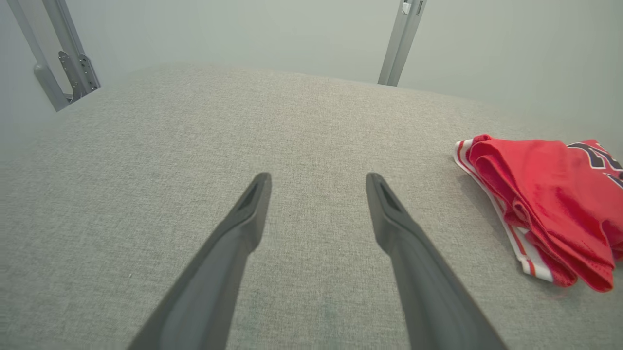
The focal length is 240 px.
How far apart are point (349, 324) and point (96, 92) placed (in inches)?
17.77

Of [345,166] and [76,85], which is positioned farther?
[76,85]

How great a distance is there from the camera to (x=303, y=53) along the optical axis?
72.1 centimetres

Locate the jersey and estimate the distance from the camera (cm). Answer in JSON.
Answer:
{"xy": [545, 194], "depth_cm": 19.7}

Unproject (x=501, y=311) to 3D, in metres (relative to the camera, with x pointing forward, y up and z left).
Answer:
(0.166, -0.106, -0.140)

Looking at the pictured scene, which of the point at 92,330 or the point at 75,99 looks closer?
the point at 92,330

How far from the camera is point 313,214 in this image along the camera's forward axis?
202 mm

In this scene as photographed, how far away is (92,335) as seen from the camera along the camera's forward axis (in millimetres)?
129

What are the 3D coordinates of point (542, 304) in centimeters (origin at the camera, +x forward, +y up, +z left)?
(17.1, -10.6, -17.8)

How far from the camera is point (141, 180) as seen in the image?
0.682ft

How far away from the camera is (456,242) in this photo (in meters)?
0.20

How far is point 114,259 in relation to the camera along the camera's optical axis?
0.523ft

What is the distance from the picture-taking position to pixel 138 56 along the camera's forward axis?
749 mm

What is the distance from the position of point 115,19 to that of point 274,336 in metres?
0.95

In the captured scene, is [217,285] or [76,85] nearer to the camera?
[217,285]

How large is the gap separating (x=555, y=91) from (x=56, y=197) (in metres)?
1.20

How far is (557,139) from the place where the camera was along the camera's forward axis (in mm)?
353

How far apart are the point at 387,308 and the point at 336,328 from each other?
0.04 meters
